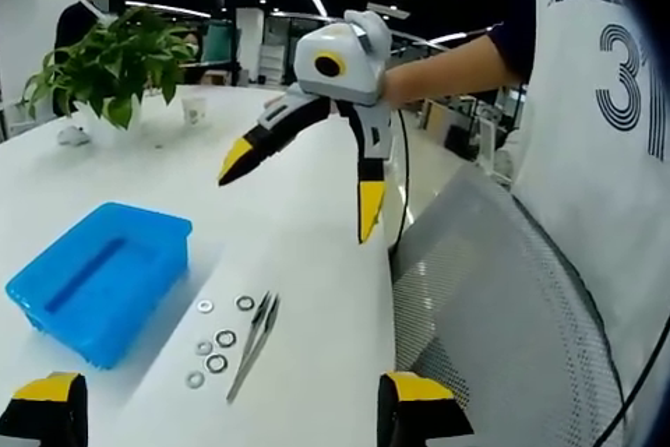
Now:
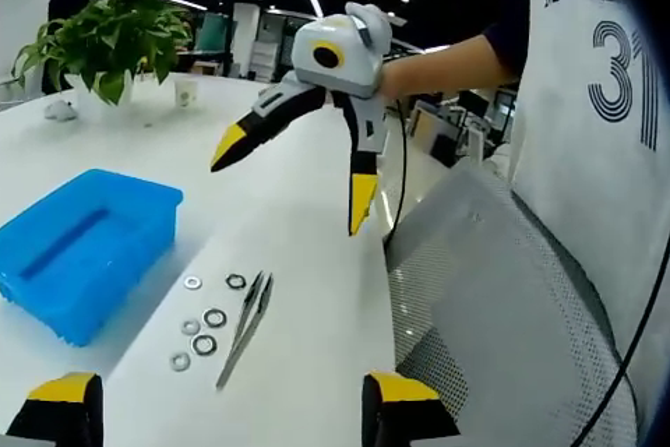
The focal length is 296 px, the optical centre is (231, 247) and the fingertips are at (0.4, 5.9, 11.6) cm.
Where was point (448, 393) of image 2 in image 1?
[456, 395]
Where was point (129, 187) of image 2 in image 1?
[143, 219]
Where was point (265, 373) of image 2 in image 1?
[272, 387]
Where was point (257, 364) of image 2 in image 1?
[266, 379]
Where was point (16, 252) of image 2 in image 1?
[42, 286]
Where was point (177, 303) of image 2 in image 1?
[192, 326]
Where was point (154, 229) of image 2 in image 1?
[168, 259]
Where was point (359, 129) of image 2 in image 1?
[365, 136]
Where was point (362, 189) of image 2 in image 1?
[370, 196]
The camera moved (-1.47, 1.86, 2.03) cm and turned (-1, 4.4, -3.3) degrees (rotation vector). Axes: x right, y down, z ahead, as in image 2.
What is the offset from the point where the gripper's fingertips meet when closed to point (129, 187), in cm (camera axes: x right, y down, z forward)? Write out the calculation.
In image 1: (143, 219)
Lens distortion: too large to triangulate
Depth ~ 29.1 cm
Right of the camera ~ -10.6 cm
Down from the camera ~ -6.2 cm
Offset = (right, down, depth) - fingertips = (-10.6, -6.2, 29.1) - (0.4, 5.9, 11.6) = (-11.0, -12.1, 17.5) cm
Between the fingers? no
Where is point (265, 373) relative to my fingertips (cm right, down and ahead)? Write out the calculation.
In image 1: (272, 387)
Lens distortion: small
With the camera's turn undone = (272, 387) rotated by (1, -4.4, 3.3) degrees = (241, 381)
Parallax in x = 241 - 265 = -24 px
Pixels from centre = 241 - 231 = 10 px
Depth = (focal length * move right - pixels from centre * move ahead) / parallax = (296 * (-1.47) - 10 * 2.03) / (-24) = (-435.12 - 20.3) / (-24) = -455.42 / (-24) = 19.0 cm
Right of the camera ~ 2.4 cm
Down from the camera ~ 8.7 cm
Offset = (right, down, depth) - fingertips = (2.4, 8.7, 19.0) - (0.4, 5.9, 11.6) = (2.0, 2.8, 7.4) cm
Between the fingers? no
